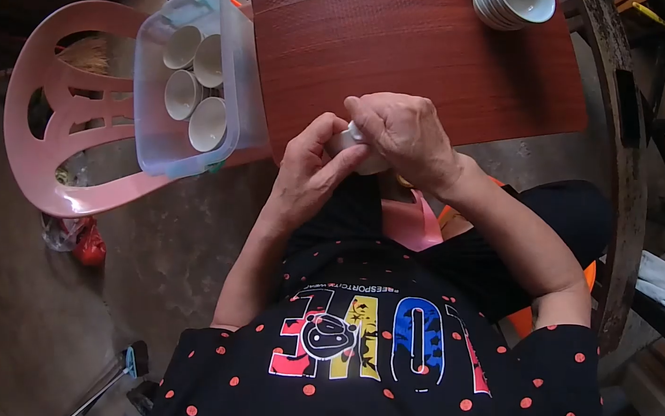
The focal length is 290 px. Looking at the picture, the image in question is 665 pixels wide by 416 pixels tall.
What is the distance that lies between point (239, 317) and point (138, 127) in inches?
15.28

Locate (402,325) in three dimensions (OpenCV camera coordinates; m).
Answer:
(0.066, 0.113, 0.256)

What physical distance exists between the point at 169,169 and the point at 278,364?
0.37 m

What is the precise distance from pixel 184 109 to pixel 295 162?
0.39 meters

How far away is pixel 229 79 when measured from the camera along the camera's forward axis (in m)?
0.38

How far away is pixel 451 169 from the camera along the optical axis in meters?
0.25

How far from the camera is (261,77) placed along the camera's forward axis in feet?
1.43

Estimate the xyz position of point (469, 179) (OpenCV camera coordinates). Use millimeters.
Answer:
(130, -26, 252)

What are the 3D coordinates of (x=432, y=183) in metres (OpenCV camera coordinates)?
(0.092, -0.022, 0.255)

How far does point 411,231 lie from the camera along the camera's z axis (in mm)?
570

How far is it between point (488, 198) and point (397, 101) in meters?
0.12

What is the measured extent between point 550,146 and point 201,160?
1.10 metres

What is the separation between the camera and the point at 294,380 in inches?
7.97

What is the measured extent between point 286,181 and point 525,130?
1.325 ft

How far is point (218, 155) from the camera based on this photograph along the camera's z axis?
40.7cm

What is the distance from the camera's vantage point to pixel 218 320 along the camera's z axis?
35.2 centimetres

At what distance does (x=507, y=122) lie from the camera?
1.307 feet

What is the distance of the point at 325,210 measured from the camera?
20.14 inches
